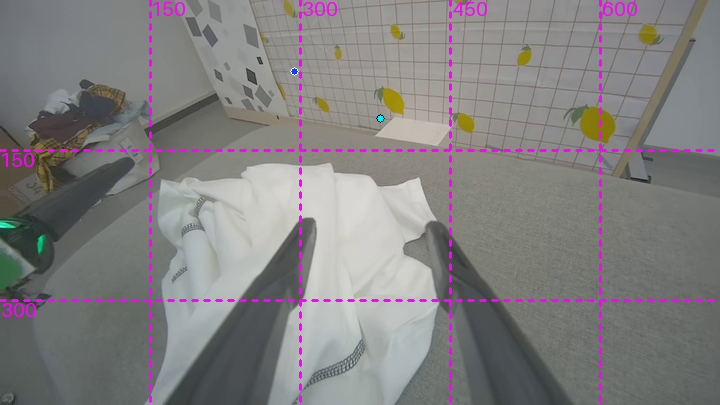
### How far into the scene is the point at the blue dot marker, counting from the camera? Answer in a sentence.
The range from the camera to the point at the blue dot marker is 1150 mm.

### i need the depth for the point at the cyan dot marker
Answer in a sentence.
The camera sees the point at the cyan dot marker at a depth of 1068 mm.

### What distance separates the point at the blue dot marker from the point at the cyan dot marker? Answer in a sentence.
The point at the cyan dot marker lies at a distance from the point at the blue dot marker of about 423 mm.

